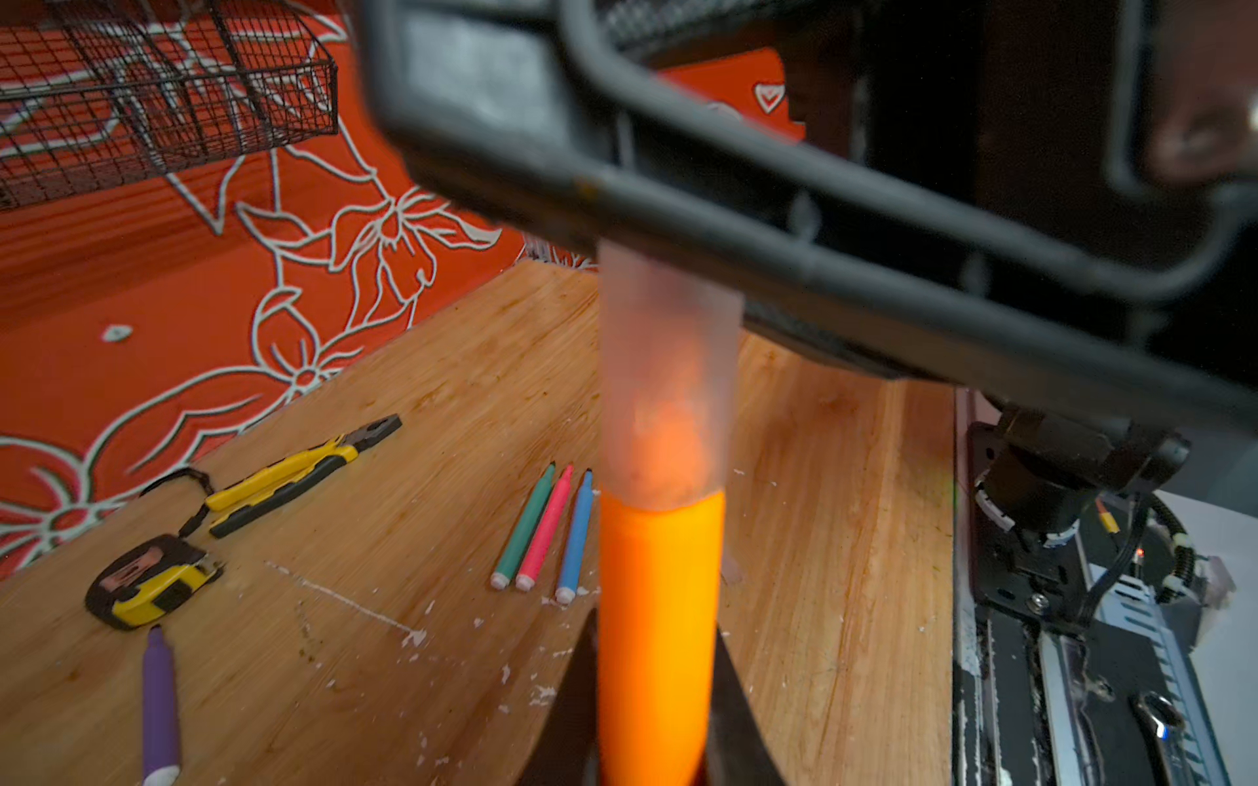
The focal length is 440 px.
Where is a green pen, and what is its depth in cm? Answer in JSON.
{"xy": [521, 536], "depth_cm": 37.8}
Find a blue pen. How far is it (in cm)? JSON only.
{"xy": [574, 552], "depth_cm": 36.5}
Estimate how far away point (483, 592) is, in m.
0.353
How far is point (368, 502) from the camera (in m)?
0.428
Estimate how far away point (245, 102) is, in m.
0.453
